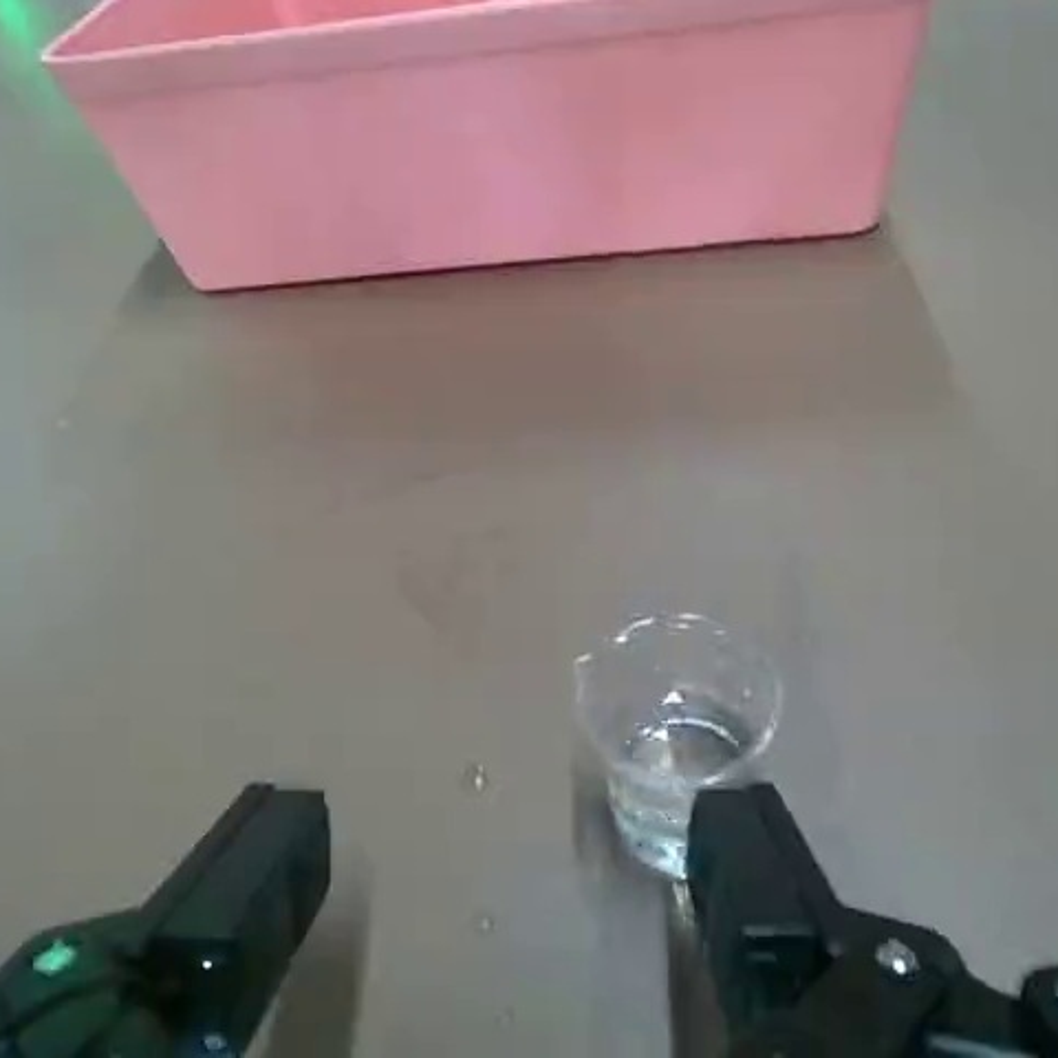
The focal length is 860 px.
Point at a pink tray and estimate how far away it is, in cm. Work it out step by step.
Position in the image: (294, 142)
Edges: (104, 144), (893, 144)
Size in the image = 893 − 104 = 789 px
Physical size ≈ 29.8 cm
Depth = focal length × physical size / size in the image = 860 × 29.8 / 789 = 32.5 cm
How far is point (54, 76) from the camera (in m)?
0.302
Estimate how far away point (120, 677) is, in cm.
24.2
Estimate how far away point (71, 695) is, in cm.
24.0
